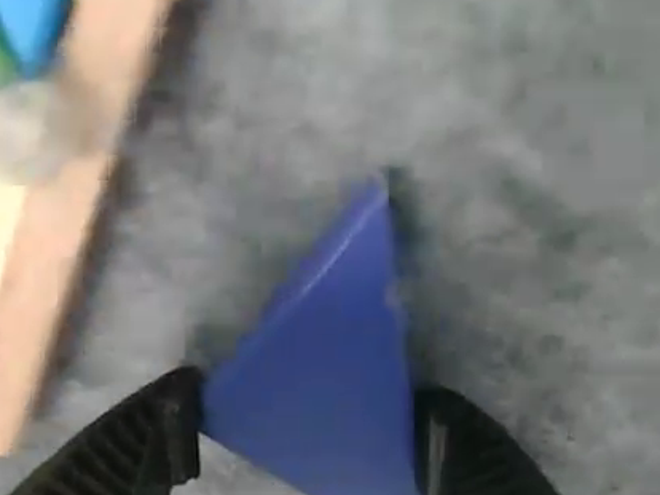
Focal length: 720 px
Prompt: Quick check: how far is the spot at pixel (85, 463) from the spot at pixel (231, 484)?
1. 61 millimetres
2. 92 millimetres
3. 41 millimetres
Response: 3. 41 millimetres

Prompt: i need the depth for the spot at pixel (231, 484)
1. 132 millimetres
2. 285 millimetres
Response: 1. 132 millimetres

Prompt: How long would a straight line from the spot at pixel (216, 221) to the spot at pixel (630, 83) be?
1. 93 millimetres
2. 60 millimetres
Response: 2. 60 millimetres

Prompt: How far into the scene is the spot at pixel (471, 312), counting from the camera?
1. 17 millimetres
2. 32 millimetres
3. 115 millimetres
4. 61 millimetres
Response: 3. 115 millimetres

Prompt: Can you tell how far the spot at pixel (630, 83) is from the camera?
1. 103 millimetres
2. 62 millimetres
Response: 1. 103 millimetres

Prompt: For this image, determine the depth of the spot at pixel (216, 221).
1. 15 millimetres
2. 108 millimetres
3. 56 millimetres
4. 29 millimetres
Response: 2. 108 millimetres

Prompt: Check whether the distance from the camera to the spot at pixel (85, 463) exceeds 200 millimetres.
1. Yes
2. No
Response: 2. No

